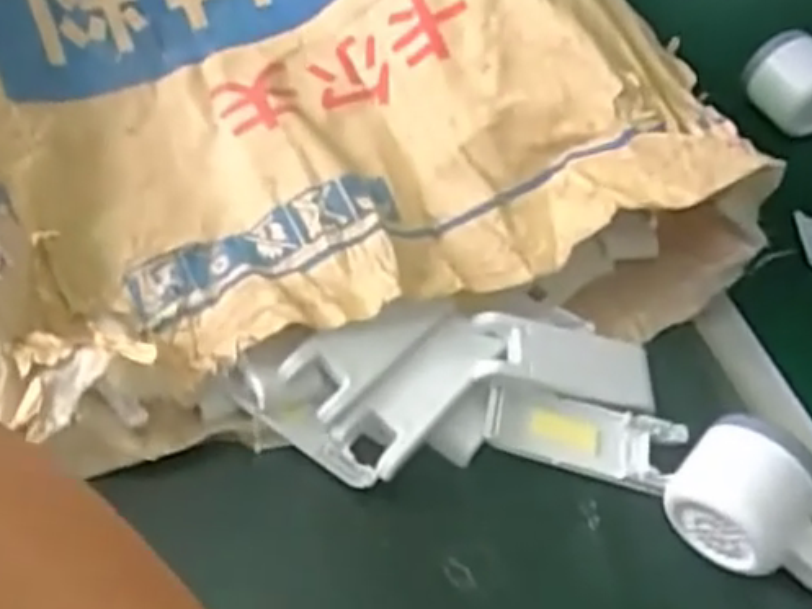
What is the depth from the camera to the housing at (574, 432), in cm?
53.7
